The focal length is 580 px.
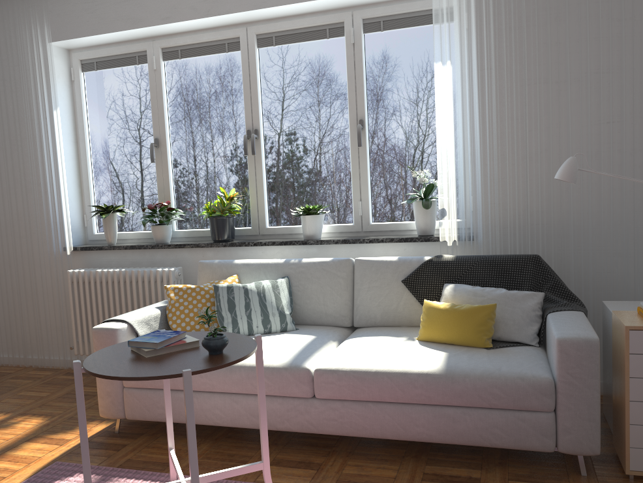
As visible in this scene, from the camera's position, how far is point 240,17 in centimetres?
393

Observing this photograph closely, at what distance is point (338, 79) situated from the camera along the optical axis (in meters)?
3.92

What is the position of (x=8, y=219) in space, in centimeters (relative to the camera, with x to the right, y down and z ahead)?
(-241, -17, 447)

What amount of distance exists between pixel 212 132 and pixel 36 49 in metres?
1.41

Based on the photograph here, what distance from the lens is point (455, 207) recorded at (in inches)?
136

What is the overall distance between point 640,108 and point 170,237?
10.2 ft

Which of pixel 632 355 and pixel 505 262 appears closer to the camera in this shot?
pixel 632 355

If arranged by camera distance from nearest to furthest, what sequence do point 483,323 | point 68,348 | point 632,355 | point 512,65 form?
point 632,355 < point 483,323 < point 512,65 < point 68,348

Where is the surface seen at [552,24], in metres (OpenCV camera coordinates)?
(1.28, -1.20, 3.21)

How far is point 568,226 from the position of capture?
3.25m

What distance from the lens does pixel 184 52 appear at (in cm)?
424

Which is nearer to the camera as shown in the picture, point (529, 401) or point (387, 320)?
point (529, 401)

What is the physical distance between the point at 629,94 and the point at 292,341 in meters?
2.23

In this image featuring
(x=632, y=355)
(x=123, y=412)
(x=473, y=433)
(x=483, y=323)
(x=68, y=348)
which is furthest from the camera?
(x=68, y=348)

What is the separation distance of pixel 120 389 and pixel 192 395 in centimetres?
137

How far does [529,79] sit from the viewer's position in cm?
327

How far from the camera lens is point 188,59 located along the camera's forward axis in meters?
4.25

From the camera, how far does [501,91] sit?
3.29 metres

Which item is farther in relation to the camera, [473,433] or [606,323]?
[606,323]

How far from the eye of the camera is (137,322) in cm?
313

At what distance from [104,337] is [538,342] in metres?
2.19

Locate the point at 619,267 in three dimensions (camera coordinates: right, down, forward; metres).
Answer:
(1.65, 0.15, 3.19)

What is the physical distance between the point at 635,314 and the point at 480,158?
1299 mm
